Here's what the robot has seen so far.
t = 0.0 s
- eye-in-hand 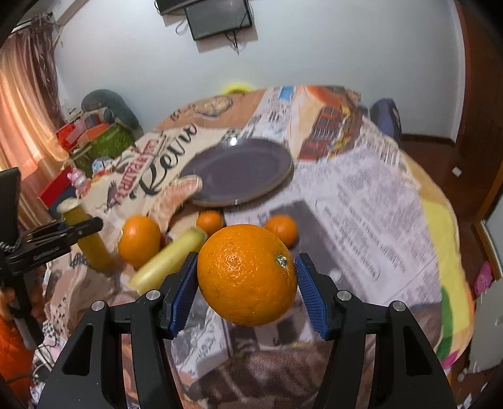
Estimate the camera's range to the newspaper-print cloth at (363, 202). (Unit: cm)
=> 24
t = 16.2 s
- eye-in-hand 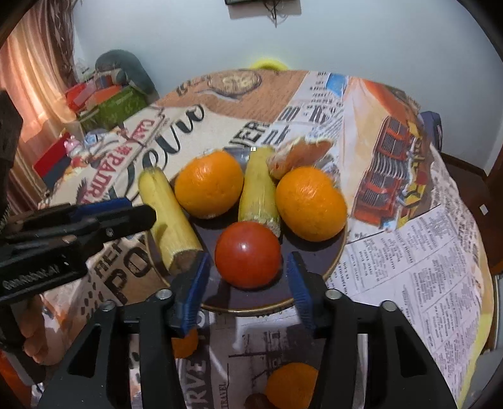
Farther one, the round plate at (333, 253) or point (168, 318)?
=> round plate at (333, 253)
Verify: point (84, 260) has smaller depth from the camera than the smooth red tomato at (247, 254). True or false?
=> True.
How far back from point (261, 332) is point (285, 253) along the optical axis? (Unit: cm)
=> 4
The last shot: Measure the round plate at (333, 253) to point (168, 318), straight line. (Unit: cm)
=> 13
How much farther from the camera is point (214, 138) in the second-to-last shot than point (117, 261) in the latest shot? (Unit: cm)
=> 29
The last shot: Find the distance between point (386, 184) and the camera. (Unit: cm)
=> 19
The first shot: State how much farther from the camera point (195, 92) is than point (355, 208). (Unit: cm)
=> 101
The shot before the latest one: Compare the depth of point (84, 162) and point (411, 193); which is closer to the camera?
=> point (411, 193)
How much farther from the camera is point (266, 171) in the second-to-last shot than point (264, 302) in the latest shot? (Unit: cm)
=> 18
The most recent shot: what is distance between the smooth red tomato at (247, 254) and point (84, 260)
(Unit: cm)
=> 9
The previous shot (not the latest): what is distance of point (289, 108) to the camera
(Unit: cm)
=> 48
